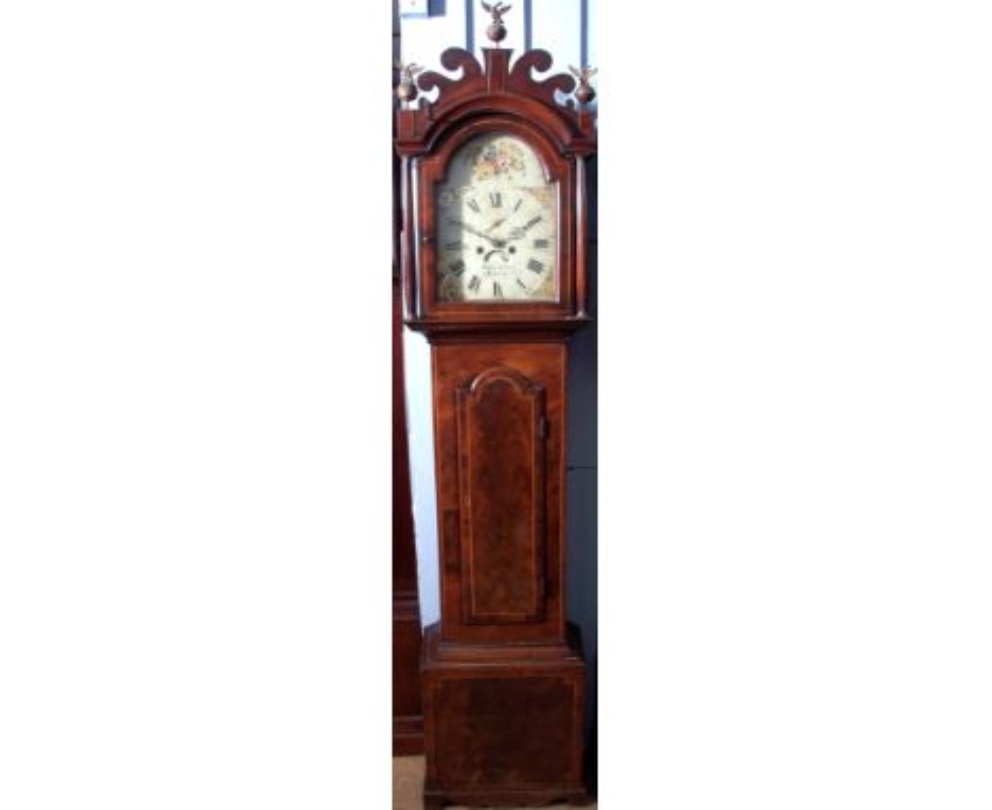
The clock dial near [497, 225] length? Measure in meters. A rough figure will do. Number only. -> 0.4
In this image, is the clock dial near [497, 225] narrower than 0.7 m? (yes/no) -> yes
